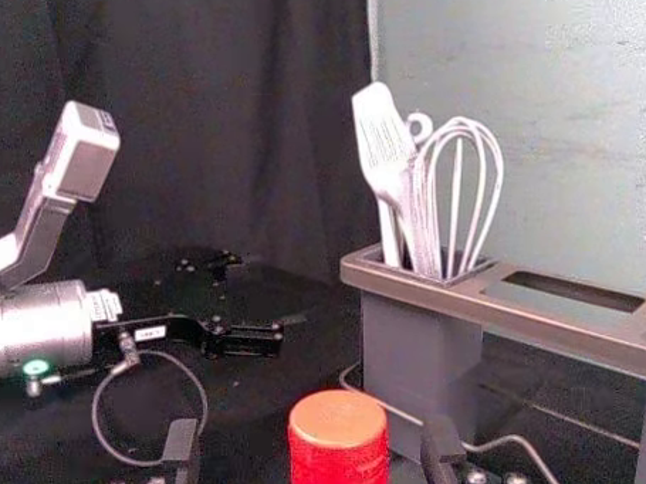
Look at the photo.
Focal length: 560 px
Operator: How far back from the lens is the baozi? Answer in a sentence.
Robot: I don't see any baozi in this image.
Operator: I need the actual distance from the surface at column 331, row 148 to the surface at column 489, row 108, not the on-screen one. Answer in a sentence.
Robot: A string stretched from the surface at column 331, row 148 to the surface at column 489, row 108 would measure 0.255 m.
Operator: Find a red cap and give the pixel.
Robot: column 340, row 452
